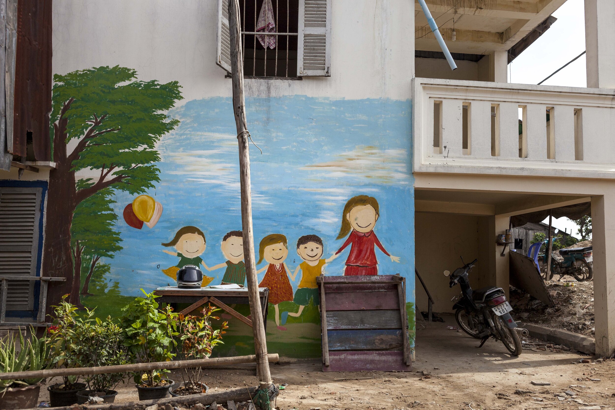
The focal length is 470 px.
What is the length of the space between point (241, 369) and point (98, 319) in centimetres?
219

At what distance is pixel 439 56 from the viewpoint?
1052 centimetres

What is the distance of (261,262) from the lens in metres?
6.38

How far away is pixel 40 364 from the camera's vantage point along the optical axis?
4227mm

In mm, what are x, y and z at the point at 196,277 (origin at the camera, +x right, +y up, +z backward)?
(-1390, -906, -5859)

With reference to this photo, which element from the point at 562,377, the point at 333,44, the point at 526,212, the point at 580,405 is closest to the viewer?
the point at 580,405

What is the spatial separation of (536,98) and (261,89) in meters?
3.97

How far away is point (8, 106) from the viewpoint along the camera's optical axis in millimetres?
5664

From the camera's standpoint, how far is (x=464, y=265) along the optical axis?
862 cm

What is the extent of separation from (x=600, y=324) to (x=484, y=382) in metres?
2.28

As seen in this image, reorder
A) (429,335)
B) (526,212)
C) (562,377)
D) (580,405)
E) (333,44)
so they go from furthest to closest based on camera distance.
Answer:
(526,212) > (429,335) > (333,44) > (562,377) > (580,405)

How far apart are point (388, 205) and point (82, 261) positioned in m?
4.28

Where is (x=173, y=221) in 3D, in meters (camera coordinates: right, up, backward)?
(-1.83, -0.23, -6.39)

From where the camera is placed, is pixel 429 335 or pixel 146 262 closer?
pixel 146 262

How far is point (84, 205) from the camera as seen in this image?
21.1ft

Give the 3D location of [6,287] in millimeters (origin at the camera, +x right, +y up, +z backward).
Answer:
(-3970, -1086, -6145)

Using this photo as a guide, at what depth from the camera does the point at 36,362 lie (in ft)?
13.6

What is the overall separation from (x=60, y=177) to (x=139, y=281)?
184cm

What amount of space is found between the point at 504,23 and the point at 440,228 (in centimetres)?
465

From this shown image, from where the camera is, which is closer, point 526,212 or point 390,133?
point 390,133

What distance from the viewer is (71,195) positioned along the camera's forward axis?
645 cm

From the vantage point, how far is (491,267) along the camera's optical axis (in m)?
10.2
